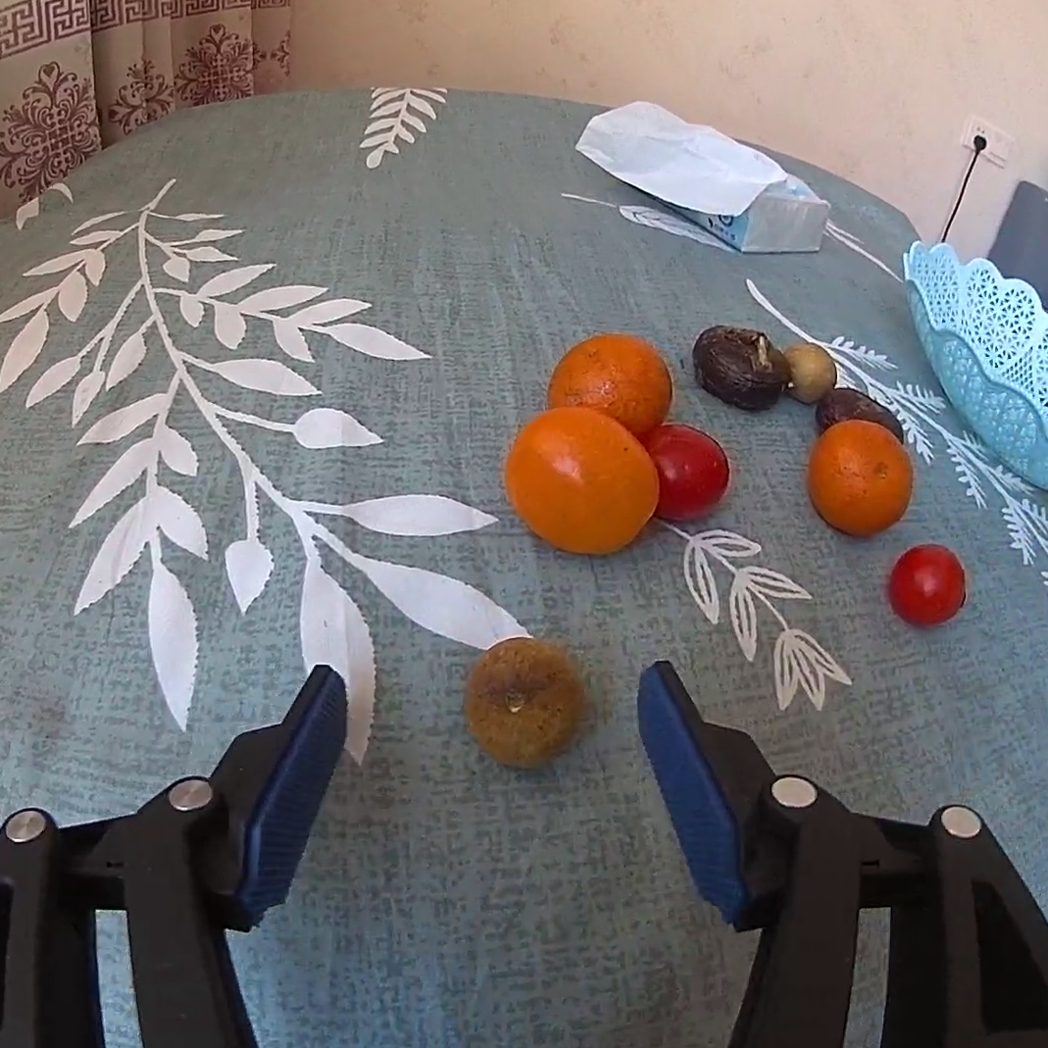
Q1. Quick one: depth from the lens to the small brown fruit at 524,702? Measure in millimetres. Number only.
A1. 116

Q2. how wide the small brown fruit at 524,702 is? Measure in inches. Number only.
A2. 1

